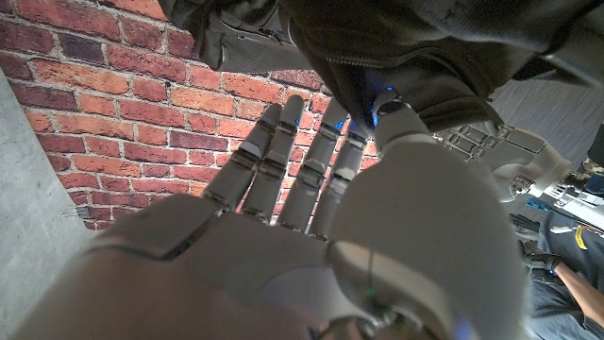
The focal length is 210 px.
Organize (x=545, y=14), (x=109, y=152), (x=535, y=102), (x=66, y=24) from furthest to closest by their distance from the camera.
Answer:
(x=535, y=102) → (x=109, y=152) → (x=66, y=24) → (x=545, y=14)

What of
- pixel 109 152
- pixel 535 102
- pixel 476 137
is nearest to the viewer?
pixel 476 137

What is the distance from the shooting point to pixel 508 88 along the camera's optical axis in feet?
5.09

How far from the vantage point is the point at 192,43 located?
60.7cm

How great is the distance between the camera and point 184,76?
2.107 ft

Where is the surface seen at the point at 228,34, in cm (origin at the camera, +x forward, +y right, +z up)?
(28.1, -10.3, 17.8)

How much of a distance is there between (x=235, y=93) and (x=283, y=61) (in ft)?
1.10

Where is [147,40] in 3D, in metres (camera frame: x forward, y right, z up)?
(0.580, -0.438, 0.351)

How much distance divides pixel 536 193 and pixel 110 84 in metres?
1.01

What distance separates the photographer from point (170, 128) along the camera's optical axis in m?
0.71

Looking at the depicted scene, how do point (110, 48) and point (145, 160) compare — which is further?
point (145, 160)

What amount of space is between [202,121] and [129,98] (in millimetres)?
205

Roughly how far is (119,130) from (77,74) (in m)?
0.16

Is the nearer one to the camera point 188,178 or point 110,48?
point 110,48

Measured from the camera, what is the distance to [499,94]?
159.7cm

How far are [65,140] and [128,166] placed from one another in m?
0.17

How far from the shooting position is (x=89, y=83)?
1.965ft

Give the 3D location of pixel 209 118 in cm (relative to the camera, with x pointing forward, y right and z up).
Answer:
(72.0, -33.3, 18.8)

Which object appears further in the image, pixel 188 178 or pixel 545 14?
pixel 188 178

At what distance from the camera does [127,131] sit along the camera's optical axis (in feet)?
2.26

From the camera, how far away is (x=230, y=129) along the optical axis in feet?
2.48

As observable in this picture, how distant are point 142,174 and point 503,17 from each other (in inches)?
38.30

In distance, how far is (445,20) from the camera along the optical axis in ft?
0.29
